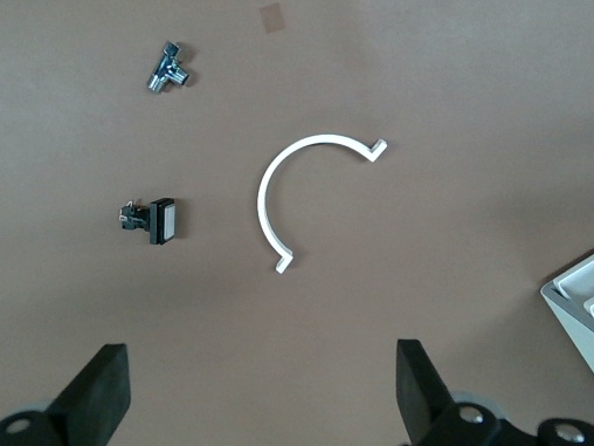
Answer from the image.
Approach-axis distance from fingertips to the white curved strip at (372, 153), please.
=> Something like 36.3 cm.
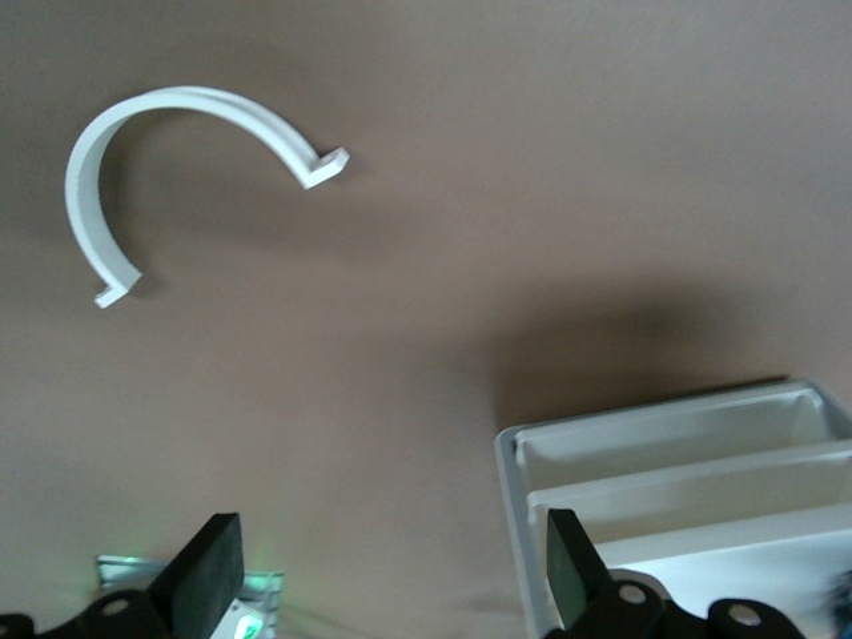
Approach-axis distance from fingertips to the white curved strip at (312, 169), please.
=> Something like 15.8 cm.
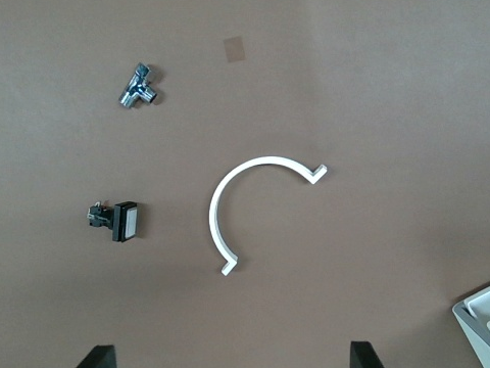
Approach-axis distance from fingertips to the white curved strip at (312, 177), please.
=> Something like 35.6 cm.
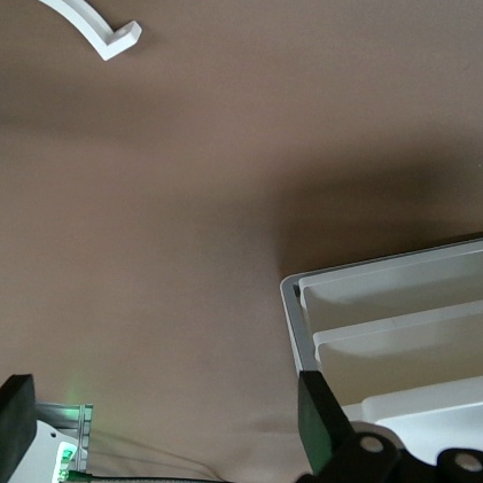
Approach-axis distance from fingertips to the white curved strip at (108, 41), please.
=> Something like 13.2 cm.
